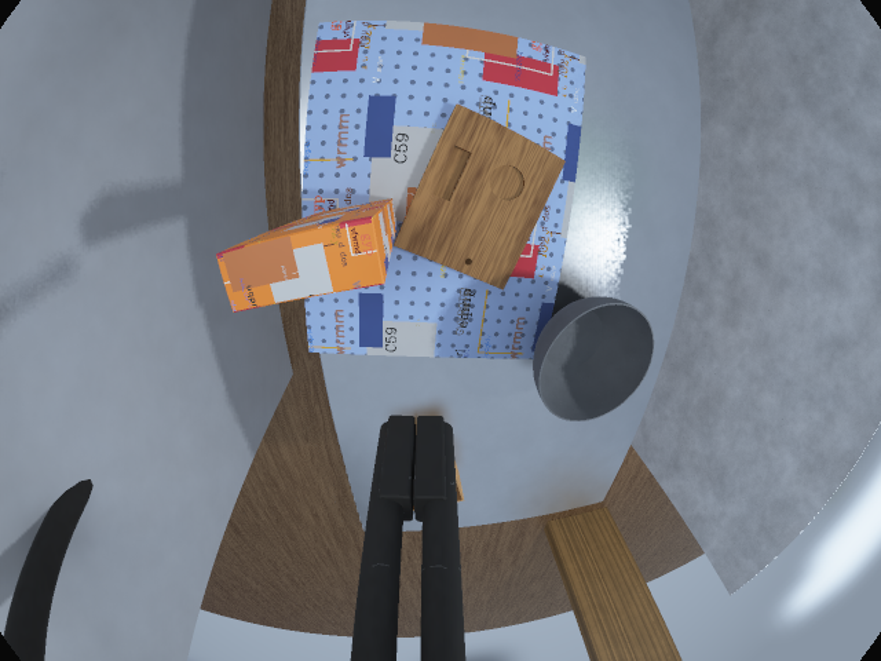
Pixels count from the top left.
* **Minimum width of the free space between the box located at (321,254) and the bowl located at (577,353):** 7.3 inches
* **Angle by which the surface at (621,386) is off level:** 80 deg
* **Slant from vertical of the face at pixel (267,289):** 90 deg
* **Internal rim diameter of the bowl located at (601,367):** 6.0 inches
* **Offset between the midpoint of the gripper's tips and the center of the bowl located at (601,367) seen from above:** 9.4 inches
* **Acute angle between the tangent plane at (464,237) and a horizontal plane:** 0 deg
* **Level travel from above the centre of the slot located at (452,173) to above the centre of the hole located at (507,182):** 2.3 inches
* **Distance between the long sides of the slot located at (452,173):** 0.7 inches
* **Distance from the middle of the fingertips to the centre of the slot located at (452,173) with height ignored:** 3.9 inches
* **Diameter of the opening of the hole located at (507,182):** 1.5 inches
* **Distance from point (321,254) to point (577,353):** 14.8 inches
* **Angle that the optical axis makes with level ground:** 64 deg
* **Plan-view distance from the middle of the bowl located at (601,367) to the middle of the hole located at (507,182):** 8.6 inches
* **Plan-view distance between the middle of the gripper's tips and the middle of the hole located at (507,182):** 5.2 inches
